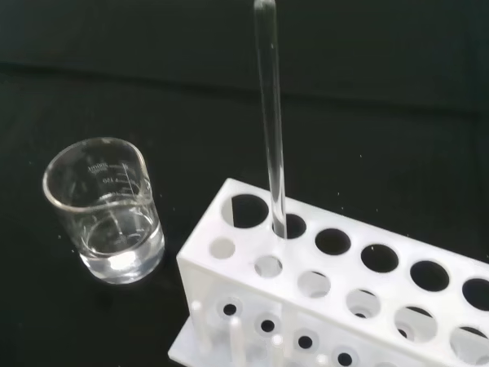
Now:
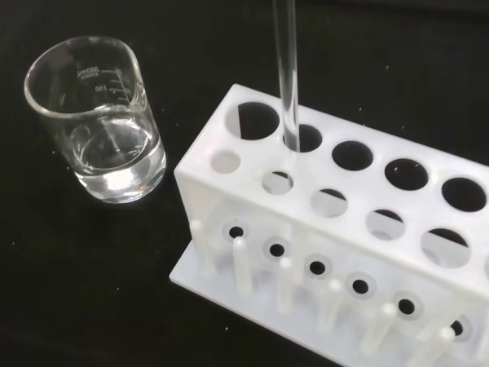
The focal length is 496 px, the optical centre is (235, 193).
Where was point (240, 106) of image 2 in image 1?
[233, 198]
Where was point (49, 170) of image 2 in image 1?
[55, 252]
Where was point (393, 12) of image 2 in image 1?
[363, 107]
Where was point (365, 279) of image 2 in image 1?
[349, 352]
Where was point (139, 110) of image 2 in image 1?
[145, 203]
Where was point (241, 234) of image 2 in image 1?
[234, 311]
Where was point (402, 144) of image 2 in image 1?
[375, 231]
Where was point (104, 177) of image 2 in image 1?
[108, 260]
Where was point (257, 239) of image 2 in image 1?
[250, 315]
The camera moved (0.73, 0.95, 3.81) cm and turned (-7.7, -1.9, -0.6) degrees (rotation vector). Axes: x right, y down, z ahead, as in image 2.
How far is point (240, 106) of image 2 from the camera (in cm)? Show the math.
Same point in image 1: (233, 198)
Lens distortion: small
Corrected for the turn = (233, 198) rotated by (7.7, 1.9, 0.6) degrees = (250, 131)
Shift in y = 131 − 106 = 25 px
Pixels from centre = 131 − 193 = -62 px
Depth = (focal length × move down − pixels from centre × move ahead) ÷ shift = (496 × 0.95 − (-62) × 3.81) ÷ 25 = (471.2 − (-236.22)) ÷ 25 = 707.42 ÷ 25 = 28.3 cm
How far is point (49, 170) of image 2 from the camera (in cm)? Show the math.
Same point in image 1: (55, 252)
Lens distortion: small
Corrected for the turn = (55, 252) rotated by (7.7, 1.9, 0.6) degrees = (74, 183)
Shift in x = 74 − 49 = 25 px
Pixels from centre = 74 − 235 = -161 px
Depth = (focal length × move right − pixels from centre × move ahead) ÷ shift = (496 × 0.73 − (-161) × 3.81) ÷ 25 = (362.08 − (-613.41)) ÷ 25 = 975.49 ÷ 25 = 39.0 cm
